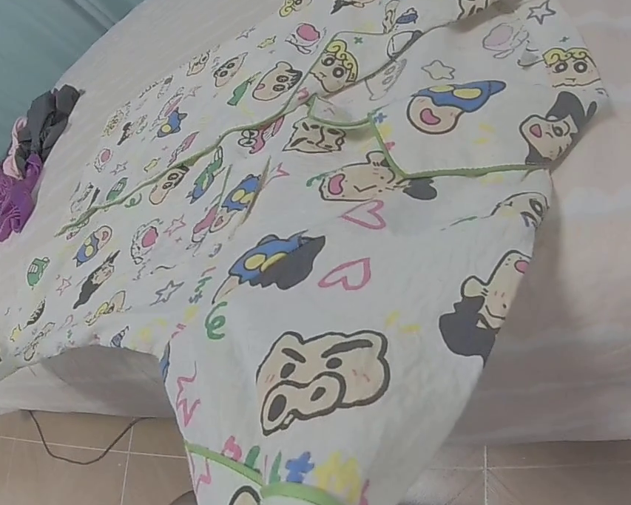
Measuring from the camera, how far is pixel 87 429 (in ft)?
2.936

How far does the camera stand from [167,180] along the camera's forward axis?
35.3cm

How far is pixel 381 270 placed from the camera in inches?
5.36

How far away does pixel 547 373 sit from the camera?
20.8cm

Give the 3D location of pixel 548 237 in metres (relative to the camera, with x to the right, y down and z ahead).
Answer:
(0.119, -0.013, 0.188)

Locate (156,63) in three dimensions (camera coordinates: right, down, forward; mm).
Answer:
(-273, -358, 660)

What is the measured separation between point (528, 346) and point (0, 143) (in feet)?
9.456

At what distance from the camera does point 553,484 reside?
41.7 cm

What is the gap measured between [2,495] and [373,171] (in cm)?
170.0

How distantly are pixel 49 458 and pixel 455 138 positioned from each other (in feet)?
4.450

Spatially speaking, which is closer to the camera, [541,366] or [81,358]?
[541,366]

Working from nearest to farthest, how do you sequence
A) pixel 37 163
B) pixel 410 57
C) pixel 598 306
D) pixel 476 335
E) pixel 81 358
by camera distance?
1. pixel 476 335
2. pixel 598 306
3. pixel 410 57
4. pixel 81 358
5. pixel 37 163

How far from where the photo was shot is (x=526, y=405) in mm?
249

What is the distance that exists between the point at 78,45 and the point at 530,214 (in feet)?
7.184

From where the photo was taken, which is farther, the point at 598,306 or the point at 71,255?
the point at 71,255

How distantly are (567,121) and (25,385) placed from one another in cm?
71.5

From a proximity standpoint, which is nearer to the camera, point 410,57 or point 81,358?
point 410,57

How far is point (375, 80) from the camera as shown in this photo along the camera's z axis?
30.1 centimetres

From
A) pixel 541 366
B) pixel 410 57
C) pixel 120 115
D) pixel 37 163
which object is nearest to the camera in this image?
pixel 541 366

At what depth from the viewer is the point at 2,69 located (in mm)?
1635

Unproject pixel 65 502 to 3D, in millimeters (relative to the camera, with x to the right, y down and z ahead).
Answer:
(-725, 683, 791)

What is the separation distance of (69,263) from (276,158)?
0.296 metres

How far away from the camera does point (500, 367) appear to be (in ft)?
0.707
